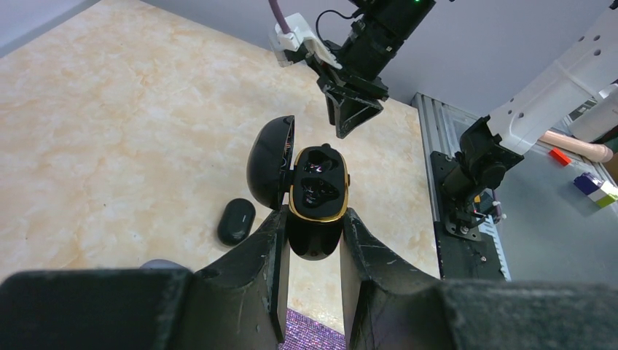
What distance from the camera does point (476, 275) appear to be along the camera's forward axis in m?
0.48

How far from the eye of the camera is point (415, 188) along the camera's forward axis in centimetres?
57.1

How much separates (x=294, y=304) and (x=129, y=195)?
24.1 cm

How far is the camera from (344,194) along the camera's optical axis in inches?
4.83

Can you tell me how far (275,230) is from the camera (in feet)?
0.36

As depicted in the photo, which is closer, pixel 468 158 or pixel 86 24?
pixel 468 158

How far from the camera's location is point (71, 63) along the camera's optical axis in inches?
19.19

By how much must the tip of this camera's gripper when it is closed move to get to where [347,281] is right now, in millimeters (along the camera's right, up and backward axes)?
(11, -15, 49)

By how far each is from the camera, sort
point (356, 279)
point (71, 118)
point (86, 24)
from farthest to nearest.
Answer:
point (86, 24) > point (71, 118) > point (356, 279)

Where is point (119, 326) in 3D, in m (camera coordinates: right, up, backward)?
(-0.019, -0.015, -0.031)

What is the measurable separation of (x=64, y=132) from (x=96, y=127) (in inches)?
1.43

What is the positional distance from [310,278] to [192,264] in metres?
0.14

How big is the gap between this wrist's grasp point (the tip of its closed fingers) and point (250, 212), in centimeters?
26.8

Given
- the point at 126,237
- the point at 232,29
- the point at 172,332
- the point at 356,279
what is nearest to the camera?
the point at 172,332

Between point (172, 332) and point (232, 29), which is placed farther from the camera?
point (232, 29)

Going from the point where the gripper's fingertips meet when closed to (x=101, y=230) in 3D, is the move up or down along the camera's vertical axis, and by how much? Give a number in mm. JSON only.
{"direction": "down", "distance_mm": 43}

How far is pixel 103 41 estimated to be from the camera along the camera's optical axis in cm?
54.4

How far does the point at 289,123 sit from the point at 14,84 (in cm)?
51.2

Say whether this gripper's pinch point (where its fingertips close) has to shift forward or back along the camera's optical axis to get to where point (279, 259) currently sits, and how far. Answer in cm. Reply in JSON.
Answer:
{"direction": "back", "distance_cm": 5.6}

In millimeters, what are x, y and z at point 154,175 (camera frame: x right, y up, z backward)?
(-211, -1, -415)

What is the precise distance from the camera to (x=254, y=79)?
616mm

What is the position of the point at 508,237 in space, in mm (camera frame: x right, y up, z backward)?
(351, -113, -564)

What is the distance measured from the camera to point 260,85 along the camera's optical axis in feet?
2.00

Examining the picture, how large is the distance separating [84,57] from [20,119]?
0.16 m

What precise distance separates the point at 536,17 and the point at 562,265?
0.49 meters

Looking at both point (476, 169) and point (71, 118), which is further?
point (476, 169)

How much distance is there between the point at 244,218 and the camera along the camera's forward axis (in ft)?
1.29
